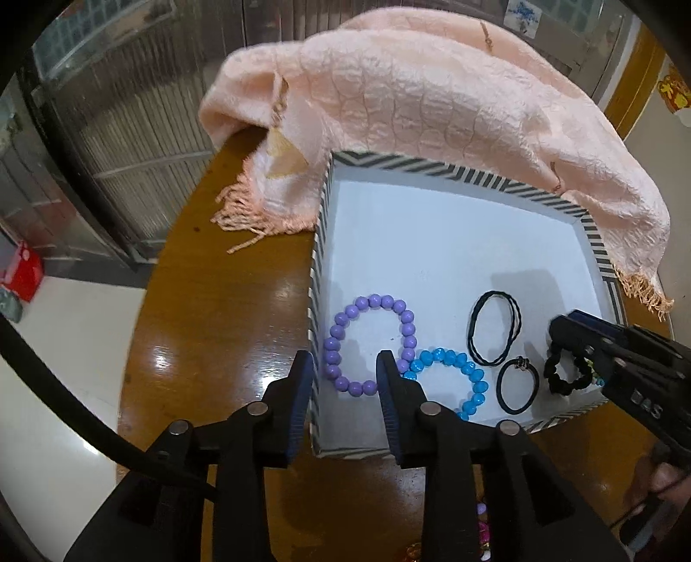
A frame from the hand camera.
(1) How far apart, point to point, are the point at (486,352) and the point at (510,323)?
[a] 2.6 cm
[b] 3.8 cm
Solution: b
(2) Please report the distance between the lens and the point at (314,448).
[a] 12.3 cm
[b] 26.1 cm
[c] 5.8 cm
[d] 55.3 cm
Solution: a
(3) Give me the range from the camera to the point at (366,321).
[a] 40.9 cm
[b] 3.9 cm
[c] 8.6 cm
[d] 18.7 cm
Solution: d
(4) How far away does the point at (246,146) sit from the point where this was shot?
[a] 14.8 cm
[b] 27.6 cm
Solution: b
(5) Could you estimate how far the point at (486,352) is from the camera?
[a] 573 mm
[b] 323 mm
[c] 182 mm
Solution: c
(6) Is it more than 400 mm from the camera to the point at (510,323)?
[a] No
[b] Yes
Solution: a
